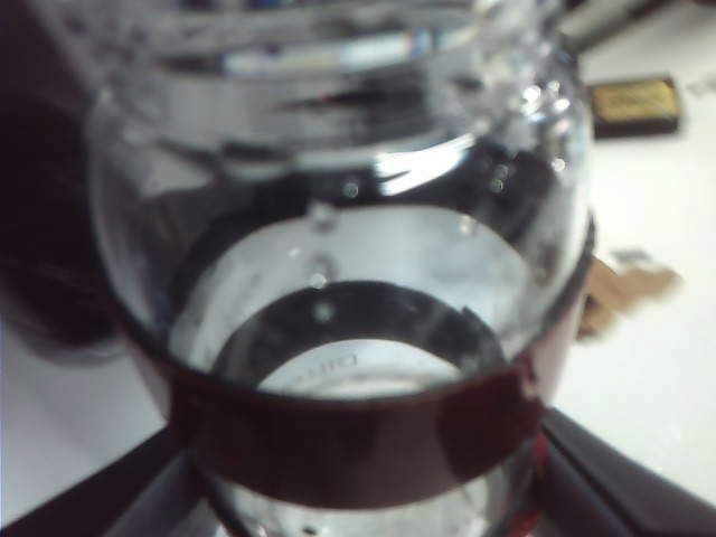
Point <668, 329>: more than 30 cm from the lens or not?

no

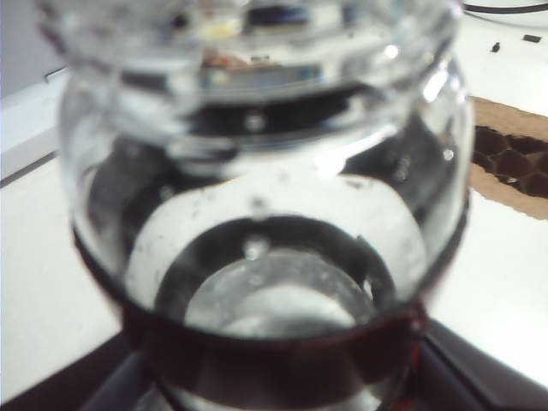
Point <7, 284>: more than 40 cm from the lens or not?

no

